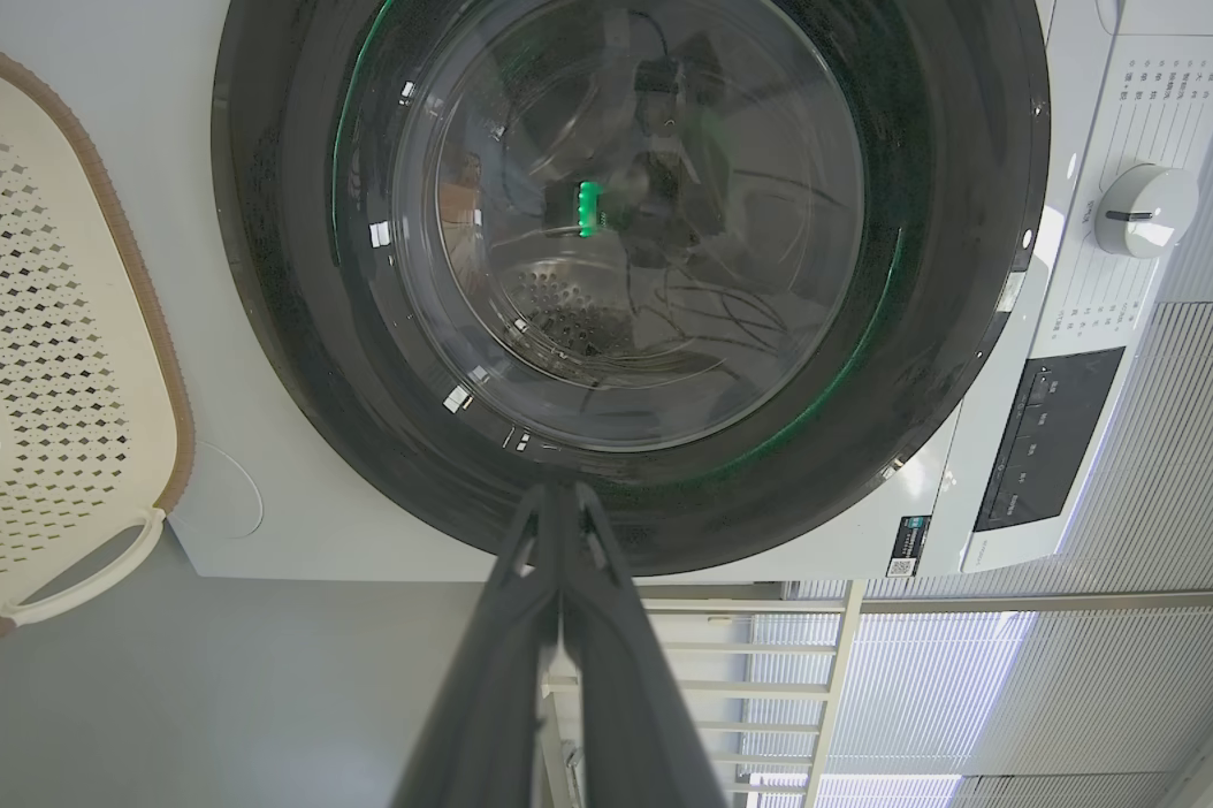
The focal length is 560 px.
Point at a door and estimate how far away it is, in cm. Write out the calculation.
Pixel: (945, 380)
Endpoints: (238, 287), (1016, 287)
Apparent size = 1016 - 238 = 778 px
Real size ~ 44.0 cm
Distance = focal length * real size / apparent size = 560 * 44.0 / 778 = 31.7 cm
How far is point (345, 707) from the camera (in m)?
0.82
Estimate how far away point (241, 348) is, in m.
0.40
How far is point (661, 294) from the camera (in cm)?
36.5
